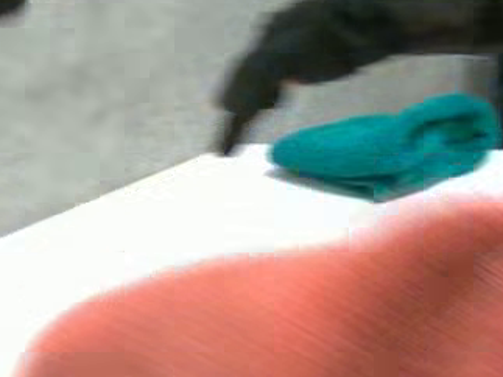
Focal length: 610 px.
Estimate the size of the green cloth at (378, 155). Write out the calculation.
Real size: about 24.0 cm
Edges: (292, 177), (501, 125)
Apparent size = sqrt((501 - 292)^2 + (177 - 125)^2) = 215 px
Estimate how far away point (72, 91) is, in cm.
79.7
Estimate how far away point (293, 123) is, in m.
1.122
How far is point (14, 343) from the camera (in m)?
0.453
